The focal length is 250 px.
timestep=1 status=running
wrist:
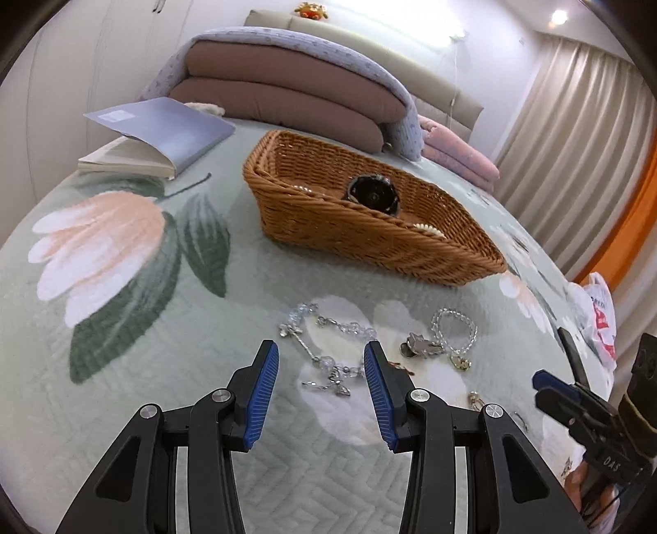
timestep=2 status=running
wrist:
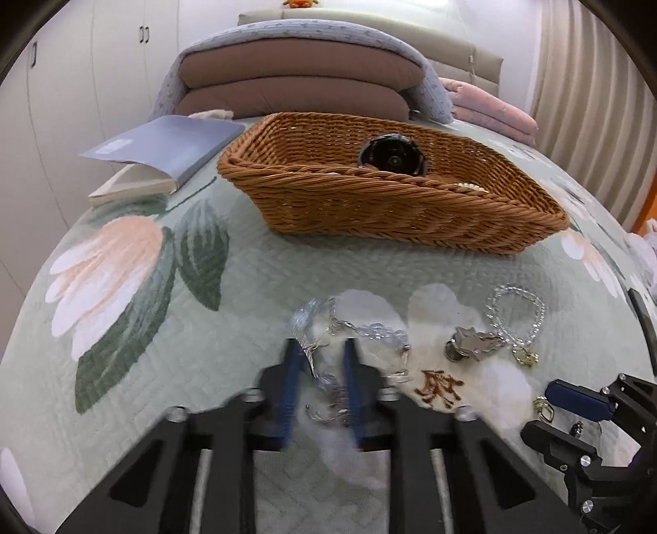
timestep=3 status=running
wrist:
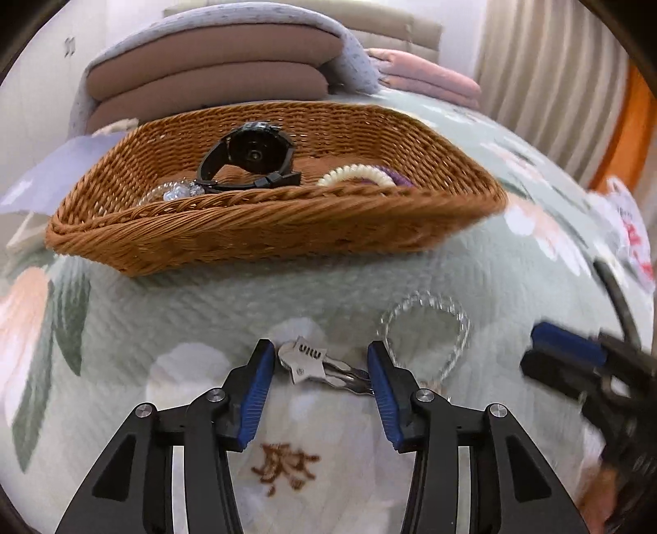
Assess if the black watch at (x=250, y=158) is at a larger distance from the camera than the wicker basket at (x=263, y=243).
Yes
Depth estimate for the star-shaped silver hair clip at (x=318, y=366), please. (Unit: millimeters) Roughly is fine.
Approximately 113 mm
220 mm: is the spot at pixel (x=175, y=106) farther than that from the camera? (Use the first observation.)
Yes
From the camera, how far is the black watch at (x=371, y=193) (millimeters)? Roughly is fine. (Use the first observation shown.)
Approximately 264 mm
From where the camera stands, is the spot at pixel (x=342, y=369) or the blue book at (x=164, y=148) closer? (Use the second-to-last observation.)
The spot at pixel (x=342, y=369)
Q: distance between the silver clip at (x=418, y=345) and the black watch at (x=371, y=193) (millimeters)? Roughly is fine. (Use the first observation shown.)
Approximately 169 mm
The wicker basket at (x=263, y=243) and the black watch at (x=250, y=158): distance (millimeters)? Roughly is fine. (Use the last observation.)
Approximately 78 mm
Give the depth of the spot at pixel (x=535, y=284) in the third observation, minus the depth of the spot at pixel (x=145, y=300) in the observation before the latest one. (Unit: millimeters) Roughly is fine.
26 mm
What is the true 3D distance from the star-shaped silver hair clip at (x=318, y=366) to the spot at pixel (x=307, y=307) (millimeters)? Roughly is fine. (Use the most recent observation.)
Approximately 36 mm
